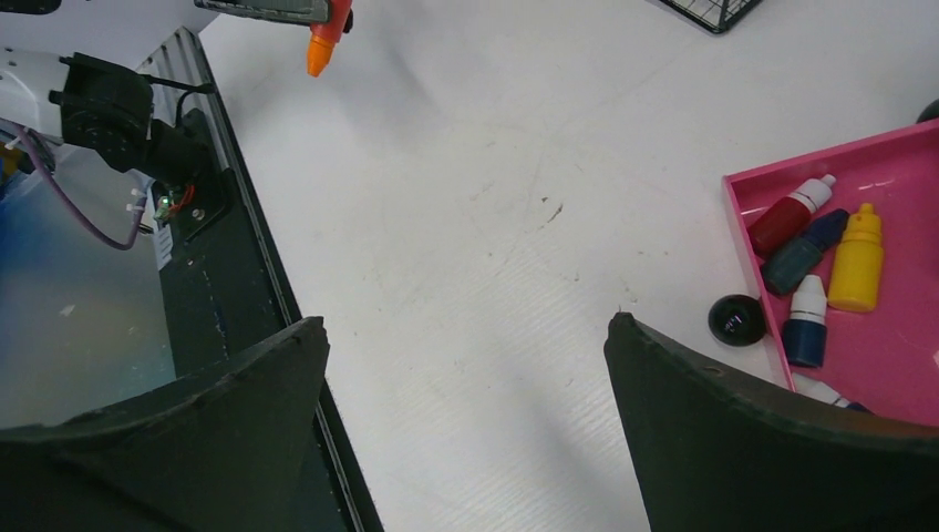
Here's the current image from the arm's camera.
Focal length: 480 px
**Sorting the image centre and the shallow glossy pink plastic drawer at column 881, row 354 by x ascending, which comes first, the centre or the object?**
the centre

**If you stood opposite the camera facing the lens, which side is the shallow glossy pink plastic drawer at column 881, row 354 on, right or left?**
left

